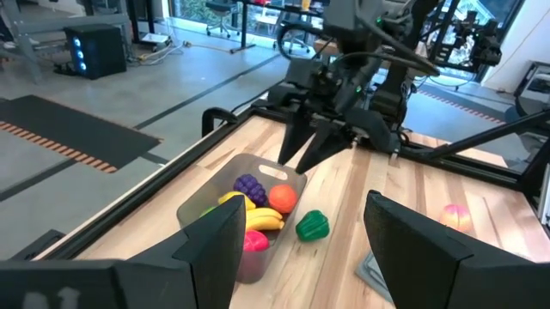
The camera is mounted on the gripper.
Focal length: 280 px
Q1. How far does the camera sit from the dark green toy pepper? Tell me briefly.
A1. It's roughly 17.5 in from the lens.

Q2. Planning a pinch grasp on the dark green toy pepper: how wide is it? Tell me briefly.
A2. Roughly 2.1 in.

